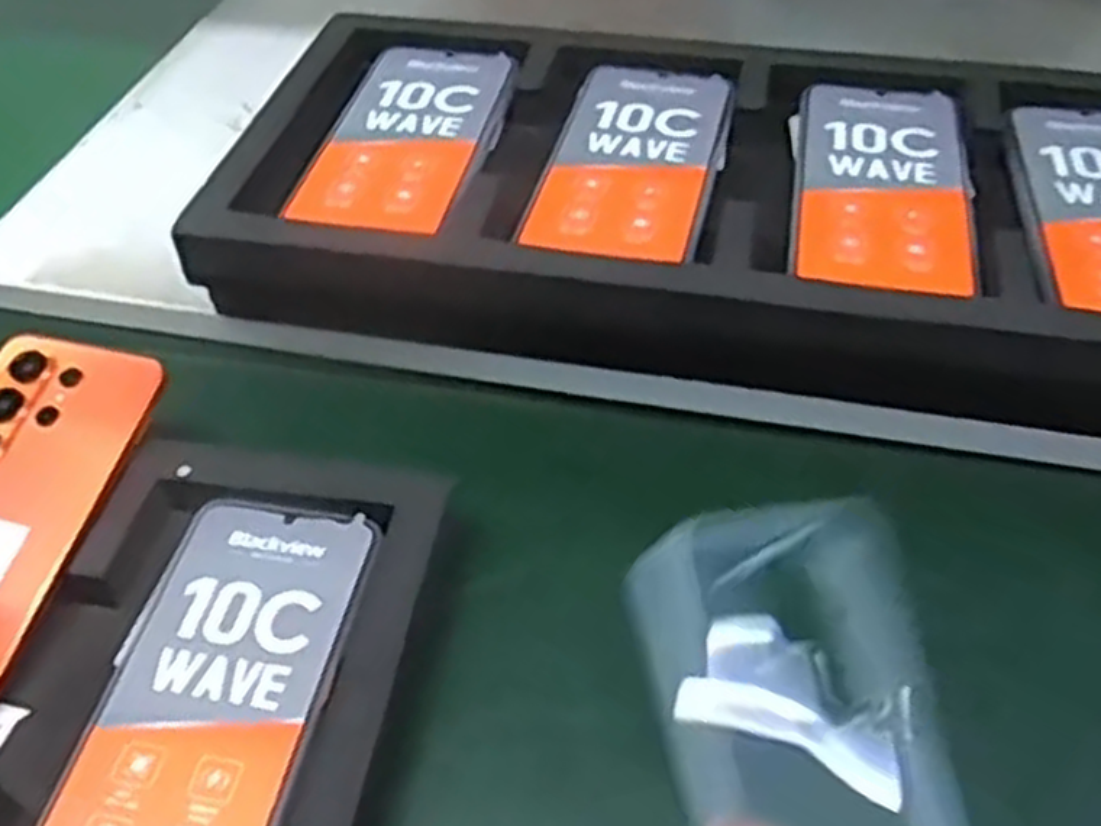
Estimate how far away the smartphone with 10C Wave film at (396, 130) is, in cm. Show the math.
Edges: (280, 216), (512, 60)
Real span ≈ 14.1 cm
Apparent span = √((512 − 280)² + (216 − 60)²) = 280 px
Focal length ≈ 1070 px
Distance = focal length × real span ÷ apparent span = 1070 × 14.1 ÷ 280 = 53.9 cm
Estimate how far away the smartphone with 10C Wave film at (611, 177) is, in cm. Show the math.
Edges: (517, 242), (730, 83)
Real span ≈ 12.9 cm
Apparent span = √((730 − 517)² + (242 − 83)²) = 266 px
Distance = focal length × real span ÷ apparent span = 1070 × 12.9 ÷ 266 = 51.9 cm
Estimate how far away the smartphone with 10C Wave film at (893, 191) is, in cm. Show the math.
Edges: (881, 91), (881, 289)
Real span ≈ 9.3 cm
Apparent span = 289 − 91 = 198 px
Distance = focal length × real span ÷ apparent span = 1070 × 9.3 ÷ 198 = 50.3 cm
